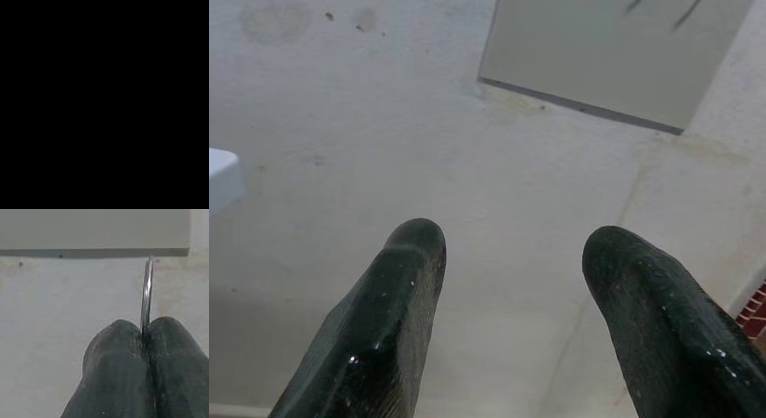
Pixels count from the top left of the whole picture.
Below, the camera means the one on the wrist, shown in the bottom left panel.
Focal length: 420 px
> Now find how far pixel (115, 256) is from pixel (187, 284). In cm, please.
It comes to 8.9 cm.
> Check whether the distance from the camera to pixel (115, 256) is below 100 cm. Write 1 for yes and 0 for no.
1
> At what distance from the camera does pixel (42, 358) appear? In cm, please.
Around 54.7 cm.
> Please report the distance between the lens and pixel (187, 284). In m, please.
It's about 0.482 m away.
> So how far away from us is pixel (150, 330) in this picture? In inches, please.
3.6 in from the camera.
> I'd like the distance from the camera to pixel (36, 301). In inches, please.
Approximately 20.5 in.
